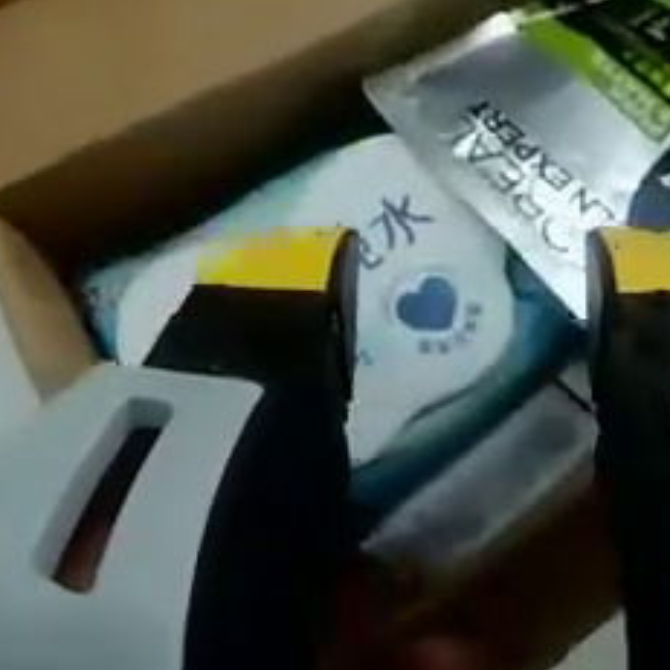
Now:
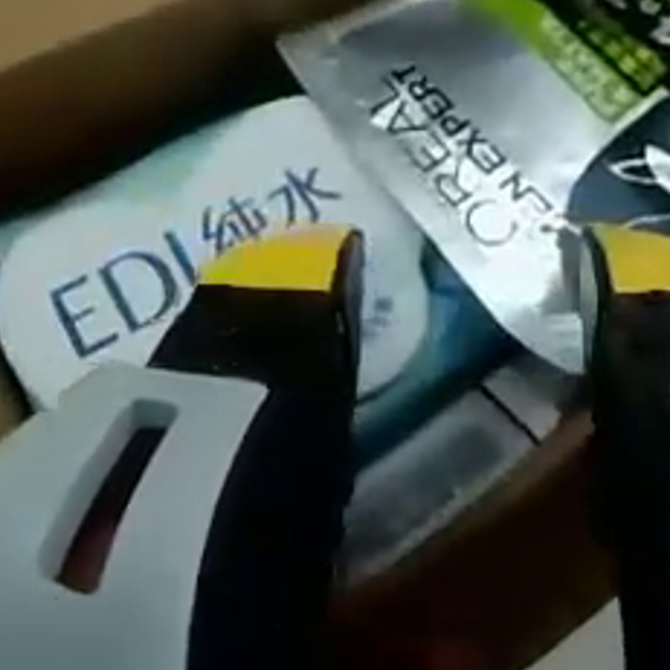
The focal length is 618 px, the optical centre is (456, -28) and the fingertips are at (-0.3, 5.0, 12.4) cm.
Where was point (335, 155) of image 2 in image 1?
[423, 183]
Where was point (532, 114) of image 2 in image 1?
[587, 137]
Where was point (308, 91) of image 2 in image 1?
[395, 128]
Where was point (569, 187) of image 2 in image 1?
[628, 198]
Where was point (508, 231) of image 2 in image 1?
[576, 239]
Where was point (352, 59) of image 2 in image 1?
[430, 98]
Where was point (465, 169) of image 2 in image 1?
[539, 188]
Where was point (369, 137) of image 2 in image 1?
[452, 166]
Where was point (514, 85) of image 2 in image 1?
[569, 112]
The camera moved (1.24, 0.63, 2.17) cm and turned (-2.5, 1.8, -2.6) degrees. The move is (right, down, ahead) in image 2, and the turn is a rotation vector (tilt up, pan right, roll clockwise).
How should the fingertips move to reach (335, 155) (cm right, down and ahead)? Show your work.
Same point in image 1: (423, 183)
Lens distortion: small
Corrected for the turn = (423, 183) rotated by (2.5, -1.8, 2.6) degrees = (395, 152)
Parallax in x = 395 − 335 = 60 px
Pixels from centre = 395 − 456 = -61 px
Depth = (focal length × move right − pixels from centre × move ahead) ÷ parallax = (618 × 1.24 − (-61) × 2.17) ÷ 60 = (766.32 − (-132.37)) ÷ 60 = 898.69 ÷ 60 = 15.0 cm
Right of the camera ≈ -3.1 cm
Down from the camera ≈ 4.7 cm
Offset = (right, down, depth) − fingertips = (-3.1, 4.7, 15.0) − (-0.3, 5.0, 12.4) = (-2.8, -0.3, 2.6) cm
If I closed now, would that point be between the fingertips? no
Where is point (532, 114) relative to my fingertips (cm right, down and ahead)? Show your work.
Same point in image 1: (587, 137)
Lens distortion: too large to triangulate
Depth by eye ≈ 16.1 cm
Right of the camera = (x − centre x) × depth ÷ focal length = (532 − 456) × 16.1 ÷ 618 = 2.0 cm
Down from the camera = (y − centre y) × depth ÷ focal length = (114 − (-28)) × 16.1 ÷ 618 = 3.7 cm
Offset = (right, down, depth) − fingertips = (2.0, 3.7, 16.1) − (-0.3, 5.0, 12.4) = (2.3, -1.3, 3.7) cm
If I closed now, would that point be between the fingertips? no
